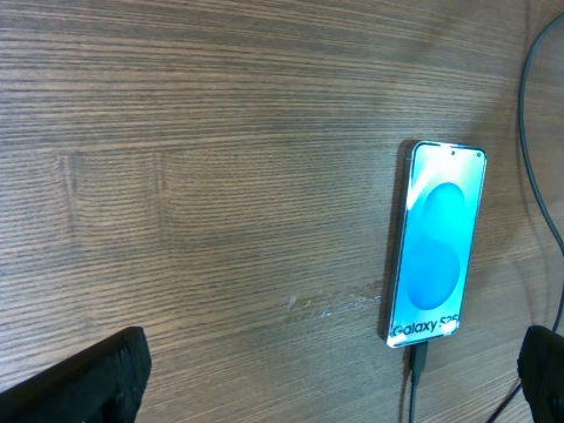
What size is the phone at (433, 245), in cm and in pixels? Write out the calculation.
True size ≈ 14.5 cm
Edge pixels: (420, 341), (448, 144)
Apparent size = √((448 − 420)² + (341 − 144)²) = 199 px
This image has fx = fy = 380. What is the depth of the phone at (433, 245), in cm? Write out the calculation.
Depth = focal length × true size / apparent size = 380 × 14.5 / 199 = 27.7 cm
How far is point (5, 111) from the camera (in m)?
0.15
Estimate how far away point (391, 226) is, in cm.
25.8
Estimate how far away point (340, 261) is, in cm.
24.3
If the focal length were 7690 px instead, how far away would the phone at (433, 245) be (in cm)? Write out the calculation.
Depth = focal length × true size / apparent size = 7690 × 14.5 / 199 = 560.3 cm
